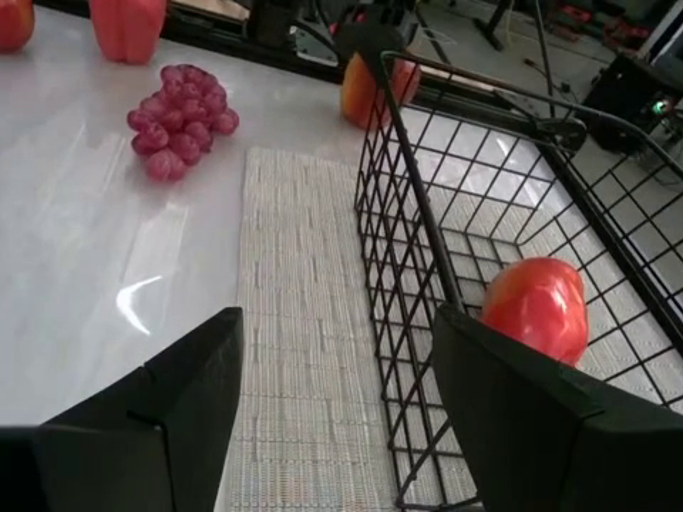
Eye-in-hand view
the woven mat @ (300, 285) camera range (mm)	312
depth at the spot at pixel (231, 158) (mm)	387
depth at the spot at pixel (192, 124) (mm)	347
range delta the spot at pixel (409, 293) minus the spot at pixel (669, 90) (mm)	-2625
